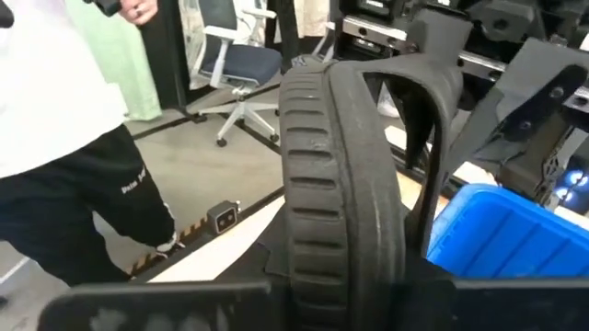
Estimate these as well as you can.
The depth of the spot at (156, 118) is 2.46 meters.
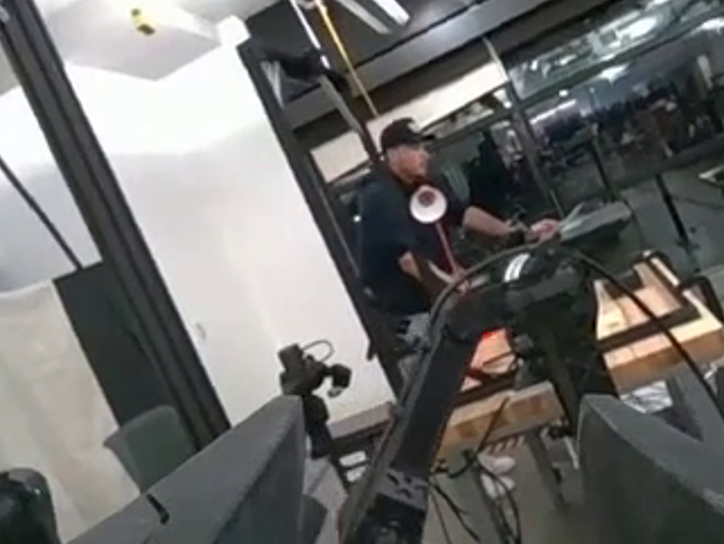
The depth of the spot at (402, 233) is 2.66 meters.
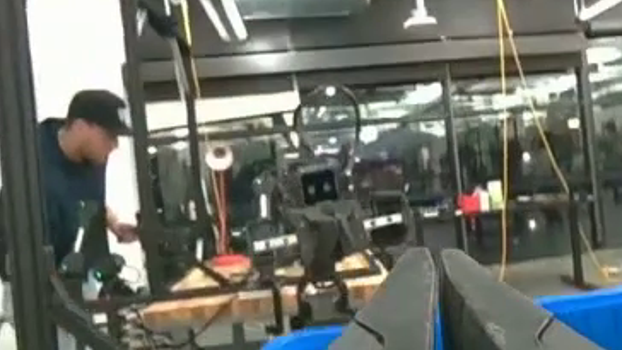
The depth of the spot at (185, 268) is 2.10 meters.
